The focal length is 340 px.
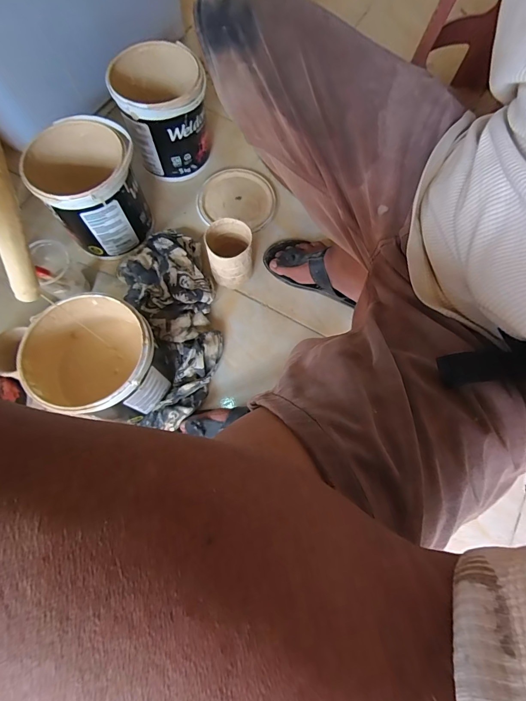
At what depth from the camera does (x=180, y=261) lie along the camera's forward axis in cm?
68.1

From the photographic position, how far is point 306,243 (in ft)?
2.434

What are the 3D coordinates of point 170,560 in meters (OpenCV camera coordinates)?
(-0.023, 0.052, 0.085)

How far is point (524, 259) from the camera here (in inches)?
8.71

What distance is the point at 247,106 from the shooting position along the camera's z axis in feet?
1.444

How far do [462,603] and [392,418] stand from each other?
0.128 m

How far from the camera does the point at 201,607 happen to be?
0.080 meters

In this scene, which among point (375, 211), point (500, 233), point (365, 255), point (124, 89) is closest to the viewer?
point (500, 233)

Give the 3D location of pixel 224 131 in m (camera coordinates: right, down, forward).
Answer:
(-0.093, -0.531, 0.833)

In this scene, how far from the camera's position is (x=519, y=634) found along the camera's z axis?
0.282 ft

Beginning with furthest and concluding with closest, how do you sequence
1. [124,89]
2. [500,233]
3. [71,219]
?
[124,89], [71,219], [500,233]

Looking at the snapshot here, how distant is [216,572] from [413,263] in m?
0.333

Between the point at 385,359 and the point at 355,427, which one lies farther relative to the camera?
the point at 385,359

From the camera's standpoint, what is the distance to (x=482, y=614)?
3.63 inches

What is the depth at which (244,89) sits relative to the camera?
42.9cm

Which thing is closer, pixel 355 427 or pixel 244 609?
pixel 244 609

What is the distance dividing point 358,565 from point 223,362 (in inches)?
22.97

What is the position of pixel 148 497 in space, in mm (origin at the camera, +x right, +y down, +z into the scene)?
(-32, 40, 95)

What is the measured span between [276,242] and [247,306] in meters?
0.167

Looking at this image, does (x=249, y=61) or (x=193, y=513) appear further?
(x=249, y=61)

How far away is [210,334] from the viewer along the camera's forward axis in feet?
2.196

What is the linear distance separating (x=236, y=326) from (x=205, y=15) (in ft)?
1.509

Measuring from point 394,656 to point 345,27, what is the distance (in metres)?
0.552
